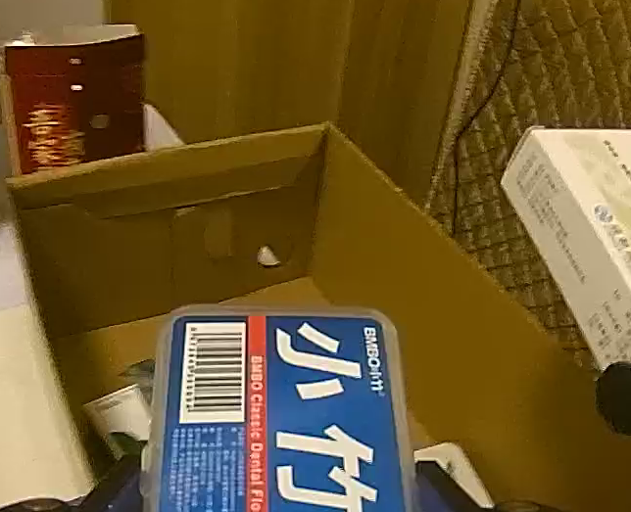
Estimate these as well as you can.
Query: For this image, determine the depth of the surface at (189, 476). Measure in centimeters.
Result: It's 13.1 centimeters away.
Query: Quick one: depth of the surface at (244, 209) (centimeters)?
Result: Its depth is about 47.9 centimeters.
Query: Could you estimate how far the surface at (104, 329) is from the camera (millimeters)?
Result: The surface at (104, 329) sits about 480 millimeters away.
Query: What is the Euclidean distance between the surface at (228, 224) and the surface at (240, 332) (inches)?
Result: The distance is about 12.8 inches.
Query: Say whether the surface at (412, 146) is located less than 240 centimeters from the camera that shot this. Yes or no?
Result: yes
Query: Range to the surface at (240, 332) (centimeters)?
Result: The camera is 15.8 centimeters from the surface at (240, 332).
